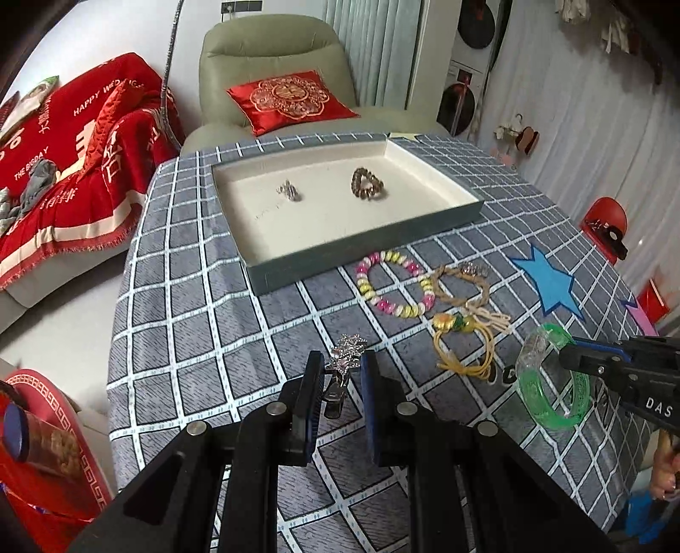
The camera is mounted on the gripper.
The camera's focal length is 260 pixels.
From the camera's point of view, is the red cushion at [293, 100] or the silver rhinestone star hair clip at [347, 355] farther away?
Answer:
The red cushion.
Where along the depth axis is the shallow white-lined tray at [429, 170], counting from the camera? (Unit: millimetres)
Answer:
About 346mm.
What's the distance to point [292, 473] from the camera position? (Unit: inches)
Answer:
About 5.0in.
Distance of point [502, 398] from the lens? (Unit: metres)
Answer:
About 0.163m.
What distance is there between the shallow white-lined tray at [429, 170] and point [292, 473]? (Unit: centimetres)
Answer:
About 39.5cm.
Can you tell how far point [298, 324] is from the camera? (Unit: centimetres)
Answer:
About 19.2cm.
